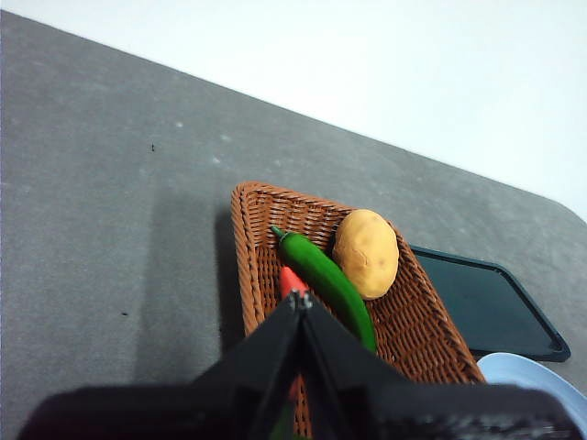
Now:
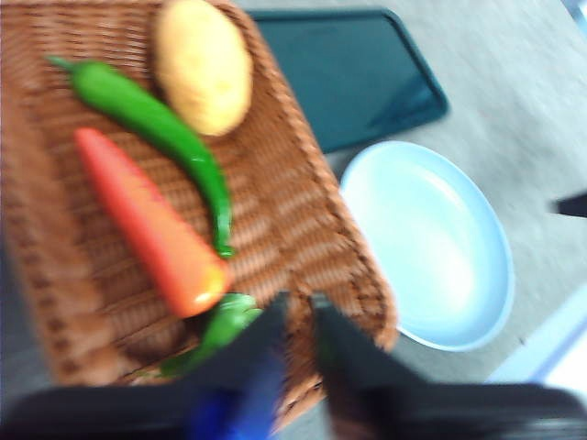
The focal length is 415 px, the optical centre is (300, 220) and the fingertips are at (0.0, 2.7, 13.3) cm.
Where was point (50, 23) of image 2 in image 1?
[281, 208]
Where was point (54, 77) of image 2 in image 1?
[271, 242]
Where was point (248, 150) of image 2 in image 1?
[389, 319]
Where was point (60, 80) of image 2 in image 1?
[273, 244]
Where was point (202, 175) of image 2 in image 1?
[356, 316]
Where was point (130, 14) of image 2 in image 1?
[326, 215]
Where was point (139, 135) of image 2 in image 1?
[315, 288]
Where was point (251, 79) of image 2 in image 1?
[399, 264]
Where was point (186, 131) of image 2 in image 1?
[351, 286]
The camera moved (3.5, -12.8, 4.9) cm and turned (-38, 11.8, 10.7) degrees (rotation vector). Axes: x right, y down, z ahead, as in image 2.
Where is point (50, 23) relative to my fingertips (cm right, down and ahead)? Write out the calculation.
Same point in image 1: (281, 208)
Lens distortion: small
Without the rotation = (281, 208) rotated by (38, -11.8, -10.7) degrees = (136, -115)
Shift in y = -115 − 23 = -138 px
Pixels from centre = -115 − 220 = -335 px
Depth = (focal length × move down − pixels from centre × move ahead) / shift = (415 × (-12.8) − (-335) × 4.9) / (-138) = (-5312 − (-1641.5)) / (-138) = -3670.5 / (-138) = 26.6 cm
Right of the camera = (x − centre x) × depth / focal length = (50 − 300) × 26.6 / 415 = -16.0 cm
Down from the camera = (y − centre y) × depth / focal length = (23 − 220) × 26.6 / 415 = -12.6 cm
From the fingertips = (right, down, depth) − fingertips = (-16.0, -12.6, 26.6) − (0.0, 2.7, 13.3) = (-16.0, -15.3, 13.3) cm
Between the fingers? no
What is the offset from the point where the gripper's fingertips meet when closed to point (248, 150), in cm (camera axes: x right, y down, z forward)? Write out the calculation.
Same point in image 1: (389, 319)
Lens distortion: small
Without the rotation = (389, 319) rotated by (38, -11.8, -10.7) degrees = (293, 20)
Shift in y = 20 − 150 = -130 px
Pixels from centre = 20 − 220 = -200 px
Depth = (focal length × move down − pixels from centre × move ahead) / shift = (415 × (-12.8) − (-200) × 4.9) / (-130) = (-5312 − (-980)) / (-130) = -4332 / (-130) = 33.3 cm
Right of the camera = (x − centre x) × depth / focal length = (248 − 300) × 33.3 / 415 = -4.2 cm
Down from the camera = (y − centre y) × depth / focal length = (150 − 220) × 33.3 / 415 = -5.6 cm
From the fingertips = (right, down, depth) − fingertips = (-4.2, -5.6, 33.3) − (0.0, 2.7, 13.3) = (-4.2, -8.3, 20.0) cm
Between the fingers? no
